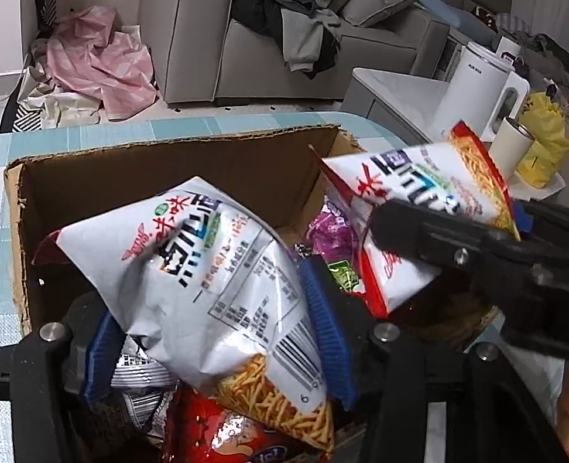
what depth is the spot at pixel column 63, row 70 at about 52.1 in
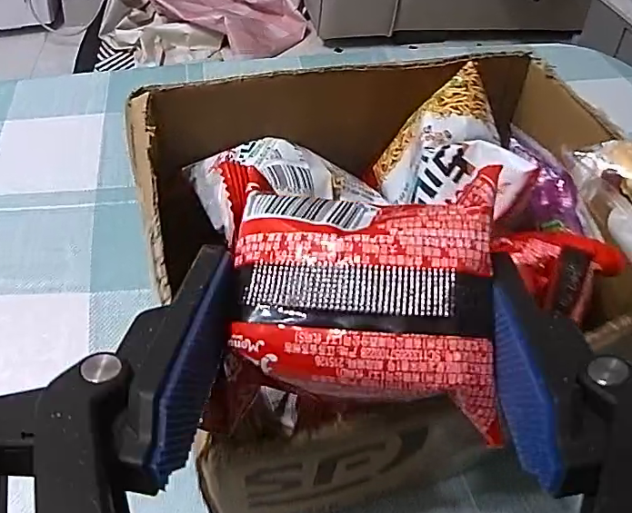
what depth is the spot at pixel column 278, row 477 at about 7.1 in
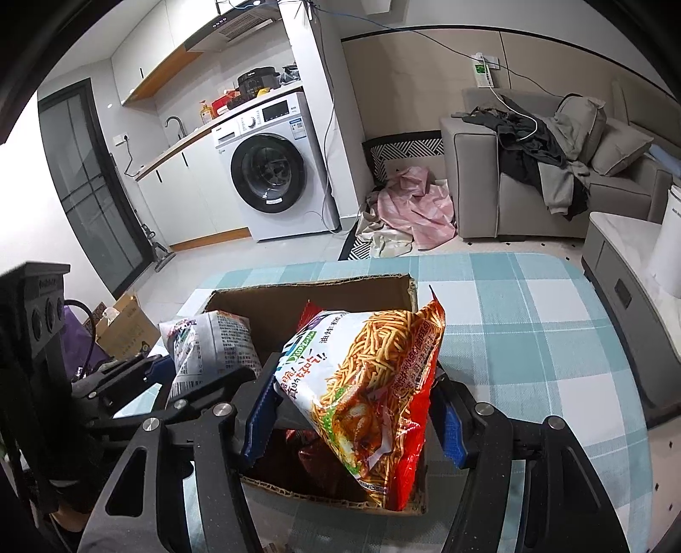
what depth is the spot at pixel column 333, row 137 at about 59.6 in
